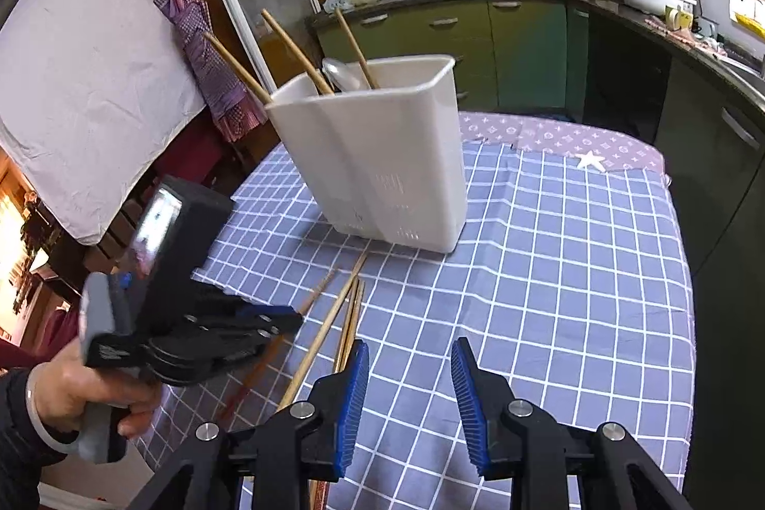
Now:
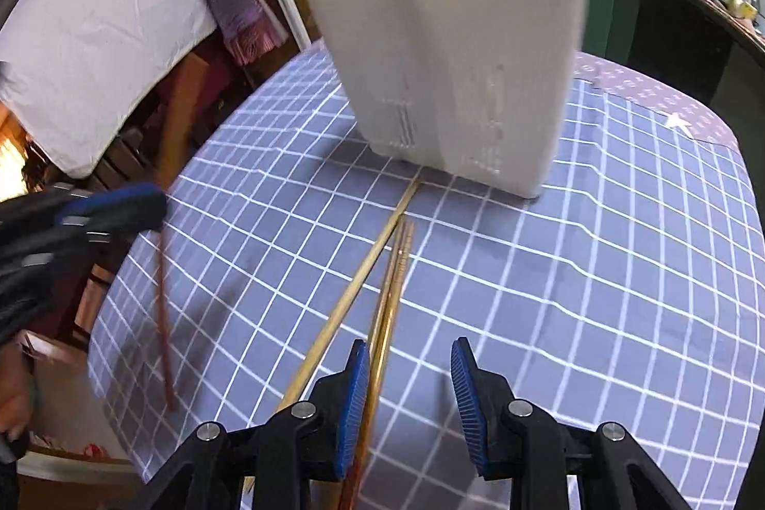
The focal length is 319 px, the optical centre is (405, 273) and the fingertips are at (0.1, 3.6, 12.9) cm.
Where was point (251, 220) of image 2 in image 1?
[251, 286]
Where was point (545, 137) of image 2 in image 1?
[440, 211]
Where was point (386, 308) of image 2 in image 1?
[346, 340]
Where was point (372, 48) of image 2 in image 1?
[321, 164]
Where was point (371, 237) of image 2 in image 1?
[336, 294]
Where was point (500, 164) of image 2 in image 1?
[417, 232]
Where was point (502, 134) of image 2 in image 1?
[410, 213]
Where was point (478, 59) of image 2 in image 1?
[382, 169]
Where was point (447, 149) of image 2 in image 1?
[382, 226]
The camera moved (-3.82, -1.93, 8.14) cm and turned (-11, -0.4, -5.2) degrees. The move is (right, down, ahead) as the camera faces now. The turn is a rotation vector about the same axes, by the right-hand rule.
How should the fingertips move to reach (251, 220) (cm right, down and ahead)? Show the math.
In image 1: (251, 286)
Lens distortion: too large to triangulate
Depth by eye: about 23.2 cm
Right of the camera: about -12.4 cm
Down from the camera: about -4.3 cm
From the fingertips = (right, down, depth) - fingertips = (-12.4, -4.3, 23.2) - (0.1, 3.6, 12.9) = (-12.5, -7.9, 10.3) cm
Would closing now pinch that exact spot? no
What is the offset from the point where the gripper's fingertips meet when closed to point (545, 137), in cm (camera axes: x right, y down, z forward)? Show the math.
In image 1: (440, 211)
Lens distortion: too large to triangulate
Depth by eye: about 14.0 cm
Right of the camera: about 7.1 cm
Down from the camera: about -6.9 cm
From the fingertips = (right, down, depth) - fingertips = (7.1, -6.9, 14.0) - (0.1, 3.6, 12.9) = (7.0, -10.5, 1.1) cm
Would closing now pinch that exact spot? no
